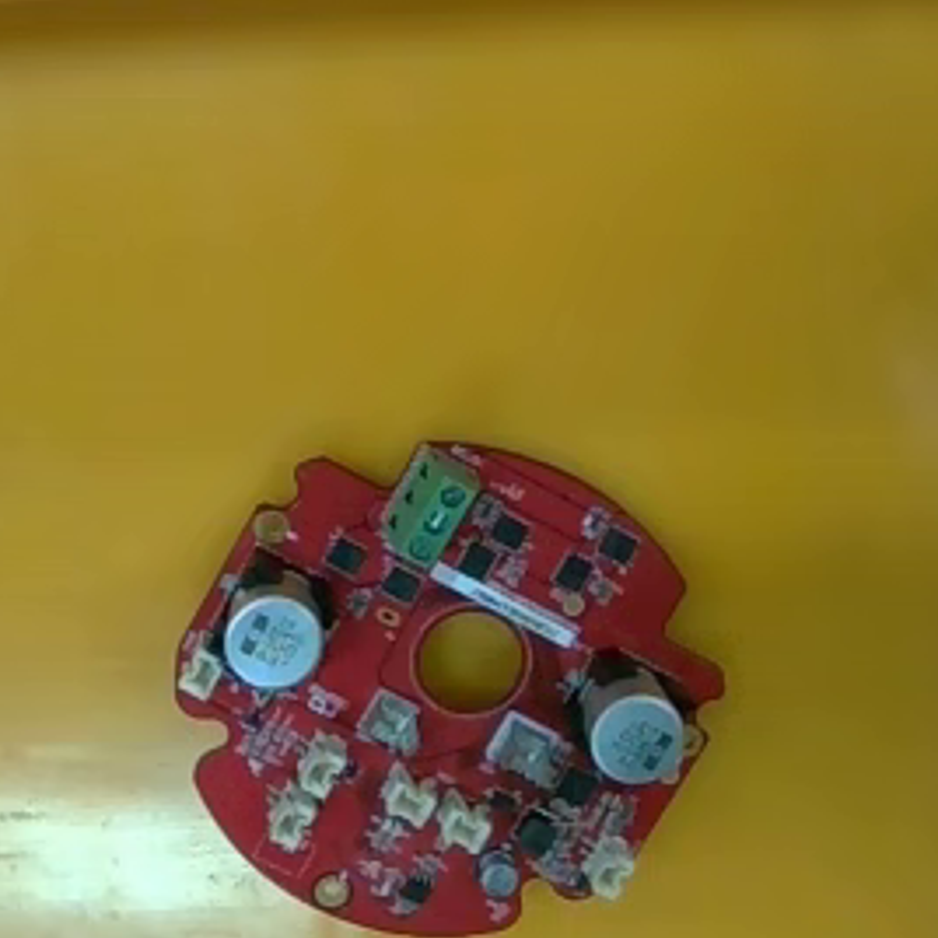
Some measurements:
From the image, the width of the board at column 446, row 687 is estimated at 9.0 centimetres.
